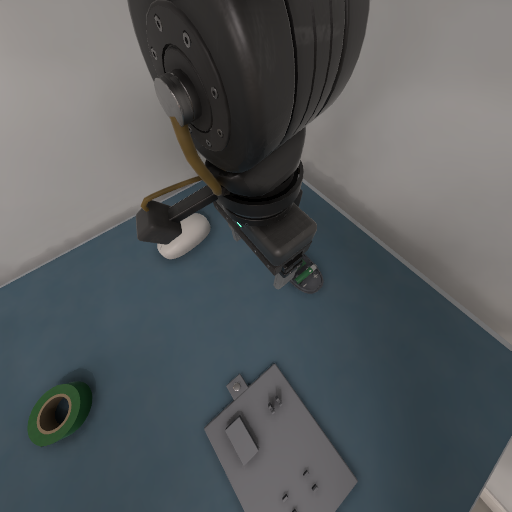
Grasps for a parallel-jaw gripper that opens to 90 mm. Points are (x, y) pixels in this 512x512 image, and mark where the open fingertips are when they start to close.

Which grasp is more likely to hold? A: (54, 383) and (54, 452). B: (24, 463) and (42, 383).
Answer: A

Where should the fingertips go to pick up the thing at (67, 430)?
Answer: [[60, 450], [68, 374]]

